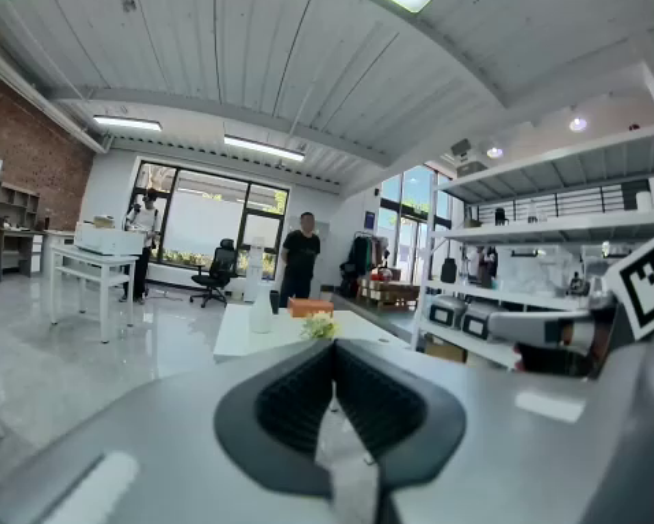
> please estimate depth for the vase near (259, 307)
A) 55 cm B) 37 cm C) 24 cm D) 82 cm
D
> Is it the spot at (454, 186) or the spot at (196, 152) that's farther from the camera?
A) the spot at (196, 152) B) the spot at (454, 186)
A
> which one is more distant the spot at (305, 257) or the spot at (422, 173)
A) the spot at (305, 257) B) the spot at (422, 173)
B
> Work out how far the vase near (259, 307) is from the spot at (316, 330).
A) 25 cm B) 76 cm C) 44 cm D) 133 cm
A
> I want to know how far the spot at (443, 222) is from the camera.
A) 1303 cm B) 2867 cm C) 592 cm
C
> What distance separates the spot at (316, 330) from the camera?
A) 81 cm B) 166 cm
A
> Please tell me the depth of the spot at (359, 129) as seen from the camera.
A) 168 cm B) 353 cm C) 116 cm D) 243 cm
D
